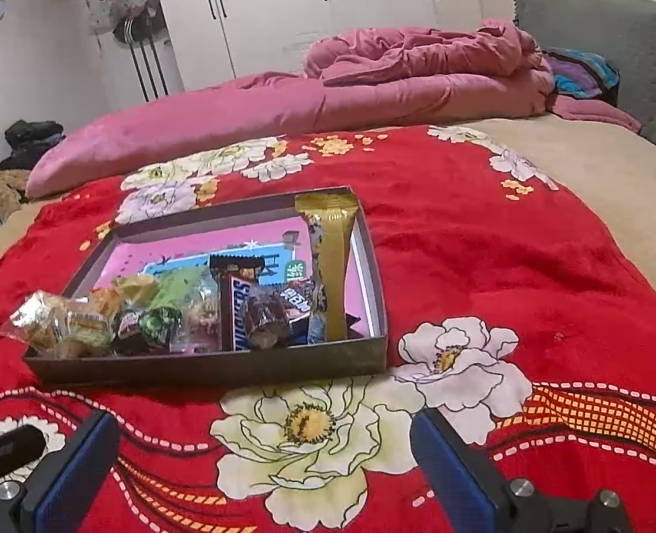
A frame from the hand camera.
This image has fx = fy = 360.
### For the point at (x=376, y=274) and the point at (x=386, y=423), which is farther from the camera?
The point at (x=376, y=274) is further away.

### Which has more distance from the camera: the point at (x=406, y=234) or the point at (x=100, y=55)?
It would be the point at (x=100, y=55).

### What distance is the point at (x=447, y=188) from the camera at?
I'd say 41.4 centimetres.

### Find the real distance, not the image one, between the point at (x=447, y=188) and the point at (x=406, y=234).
It comes to 12.1 centimetres.

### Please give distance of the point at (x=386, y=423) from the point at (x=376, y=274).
11.2 centimetres or so.

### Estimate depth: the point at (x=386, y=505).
15.0 centimetres, roughly.

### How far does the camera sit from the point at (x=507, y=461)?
I'd say 15.8 centimetres.

